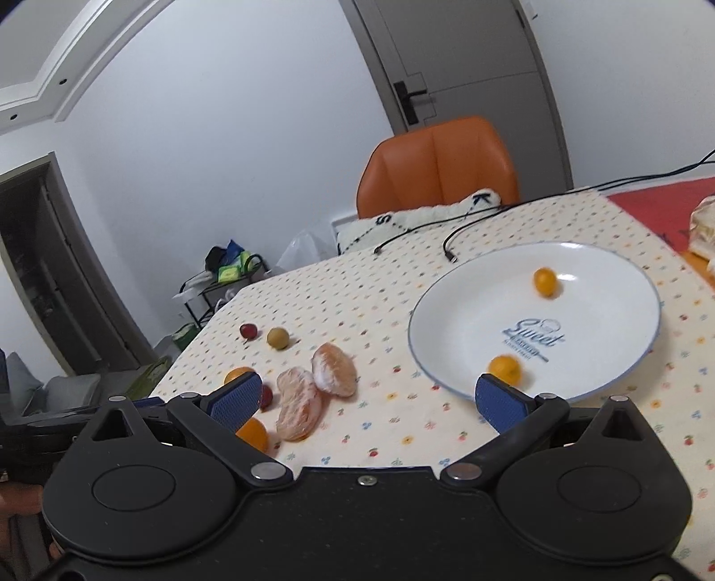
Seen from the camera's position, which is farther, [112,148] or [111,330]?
[111,330]

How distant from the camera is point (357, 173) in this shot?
1.684 m

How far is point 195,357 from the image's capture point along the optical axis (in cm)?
45.5

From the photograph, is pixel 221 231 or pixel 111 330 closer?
pixel 221 231

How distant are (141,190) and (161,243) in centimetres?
42.4

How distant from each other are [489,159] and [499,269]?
545 millimetres

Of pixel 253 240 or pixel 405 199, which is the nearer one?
pixel 405 199

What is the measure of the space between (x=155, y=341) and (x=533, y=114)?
316.4 cm

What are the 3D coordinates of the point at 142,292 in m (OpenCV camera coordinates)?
(-1.863, -0.025, 2.317)

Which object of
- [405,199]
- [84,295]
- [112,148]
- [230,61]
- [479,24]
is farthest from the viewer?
[84,295]

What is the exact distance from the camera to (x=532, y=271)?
0.979 ft

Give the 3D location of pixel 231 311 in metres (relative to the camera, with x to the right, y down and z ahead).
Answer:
(-0.246, 0.028, 0.570)

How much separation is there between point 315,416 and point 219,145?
1.908 m

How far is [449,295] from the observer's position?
0.304 m

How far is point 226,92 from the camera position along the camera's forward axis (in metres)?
1.514

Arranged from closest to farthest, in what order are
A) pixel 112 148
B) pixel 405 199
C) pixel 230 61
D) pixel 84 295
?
pixel 405 199 → pixel 230 61 → pixel 112 148 → pixel 84 295

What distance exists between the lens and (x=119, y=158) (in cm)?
175.4

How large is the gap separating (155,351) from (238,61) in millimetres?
2319

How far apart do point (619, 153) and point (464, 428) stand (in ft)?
4.219

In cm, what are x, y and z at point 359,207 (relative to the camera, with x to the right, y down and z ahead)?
(-2.2, -25.6, 94.5)

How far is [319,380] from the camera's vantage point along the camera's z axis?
0.273 metres

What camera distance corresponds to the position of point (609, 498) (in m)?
0.039

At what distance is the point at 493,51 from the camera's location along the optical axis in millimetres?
1233
